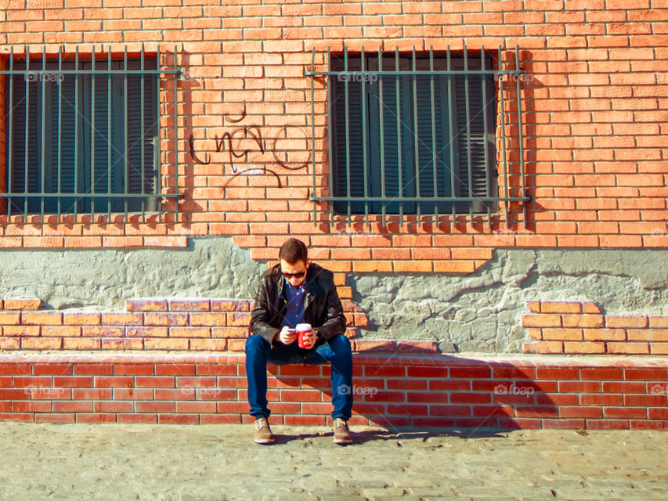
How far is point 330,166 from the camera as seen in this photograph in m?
3.93

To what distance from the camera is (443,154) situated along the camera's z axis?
4.07 metres

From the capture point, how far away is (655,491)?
2.73 metres

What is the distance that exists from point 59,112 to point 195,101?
959mm

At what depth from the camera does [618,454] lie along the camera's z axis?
3.22 meters

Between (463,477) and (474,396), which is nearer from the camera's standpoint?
(463,477)

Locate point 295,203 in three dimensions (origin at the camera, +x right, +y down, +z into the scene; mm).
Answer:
(-263, -325, 3918)

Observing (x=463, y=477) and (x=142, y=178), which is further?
(x=142, y=178)

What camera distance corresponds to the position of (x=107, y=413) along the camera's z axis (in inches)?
149

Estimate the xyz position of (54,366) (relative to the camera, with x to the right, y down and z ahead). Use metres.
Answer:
(-1.85, 0.77, 3.80)

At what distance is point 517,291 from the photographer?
12.6ft

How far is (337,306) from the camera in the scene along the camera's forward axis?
11.6ft

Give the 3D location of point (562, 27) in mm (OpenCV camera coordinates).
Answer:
(1585, -1550, 3927)

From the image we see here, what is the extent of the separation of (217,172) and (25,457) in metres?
2.06

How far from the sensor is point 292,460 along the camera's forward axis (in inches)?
122

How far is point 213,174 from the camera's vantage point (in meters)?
3.94

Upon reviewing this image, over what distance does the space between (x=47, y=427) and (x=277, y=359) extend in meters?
1.58

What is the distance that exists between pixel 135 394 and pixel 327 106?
234cm

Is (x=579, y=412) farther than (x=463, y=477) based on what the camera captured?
Yes

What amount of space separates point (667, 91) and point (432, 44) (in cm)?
163

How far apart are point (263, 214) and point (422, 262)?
1.13m
